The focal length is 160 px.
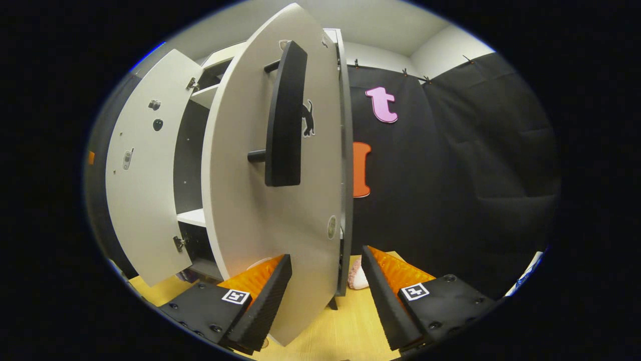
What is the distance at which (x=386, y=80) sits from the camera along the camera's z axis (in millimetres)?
859

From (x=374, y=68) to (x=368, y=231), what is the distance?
1309 mm

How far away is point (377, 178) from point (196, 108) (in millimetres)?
942

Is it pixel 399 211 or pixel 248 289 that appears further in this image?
pixel 399 211

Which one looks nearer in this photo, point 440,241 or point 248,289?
point 248,289

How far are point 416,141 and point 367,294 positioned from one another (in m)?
0.962

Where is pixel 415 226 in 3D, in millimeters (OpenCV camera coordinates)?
(581, 292, 837)

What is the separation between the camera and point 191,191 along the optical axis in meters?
0.426

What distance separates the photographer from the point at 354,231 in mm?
856

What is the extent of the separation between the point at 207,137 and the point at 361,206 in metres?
0.840

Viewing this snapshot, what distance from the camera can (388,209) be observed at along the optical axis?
847 millimetres

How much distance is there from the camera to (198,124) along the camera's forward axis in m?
0.429

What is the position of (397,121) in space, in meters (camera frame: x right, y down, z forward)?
(0.475, -0.442, 0.847)

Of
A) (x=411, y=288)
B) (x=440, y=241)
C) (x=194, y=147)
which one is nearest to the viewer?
(x=411, y=288)

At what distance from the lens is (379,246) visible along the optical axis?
85.2cm

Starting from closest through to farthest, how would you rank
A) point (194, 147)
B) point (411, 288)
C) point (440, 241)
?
point (411, 288) < point (194, 147) < point (440, 241)

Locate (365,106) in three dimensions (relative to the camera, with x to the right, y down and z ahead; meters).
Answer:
(0.268, -0.538, 0.848)

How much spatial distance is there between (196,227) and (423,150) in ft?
4.066

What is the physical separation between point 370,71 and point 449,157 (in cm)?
88.0

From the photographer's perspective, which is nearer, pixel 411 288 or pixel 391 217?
pixel 411 288

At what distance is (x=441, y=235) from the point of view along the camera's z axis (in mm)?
792

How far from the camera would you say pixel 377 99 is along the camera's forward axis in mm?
845

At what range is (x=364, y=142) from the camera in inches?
33.42
